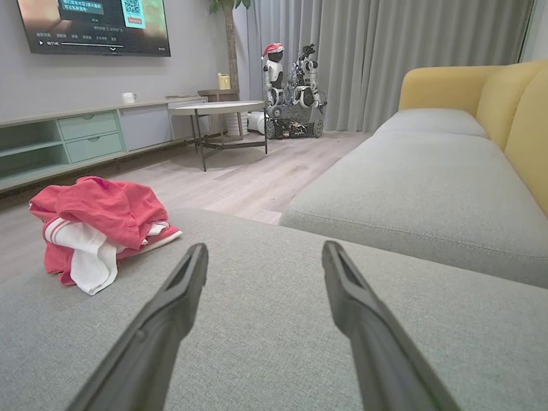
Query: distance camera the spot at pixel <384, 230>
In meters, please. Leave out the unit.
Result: 0.59
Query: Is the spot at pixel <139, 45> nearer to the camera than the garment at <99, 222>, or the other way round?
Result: garment at <99, 222>
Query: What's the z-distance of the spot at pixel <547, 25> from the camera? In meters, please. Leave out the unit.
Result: 2.07
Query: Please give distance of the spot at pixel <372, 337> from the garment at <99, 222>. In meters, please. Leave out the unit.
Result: 0.39
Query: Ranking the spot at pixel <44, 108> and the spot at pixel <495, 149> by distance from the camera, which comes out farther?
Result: spot at pixel <44, 108>
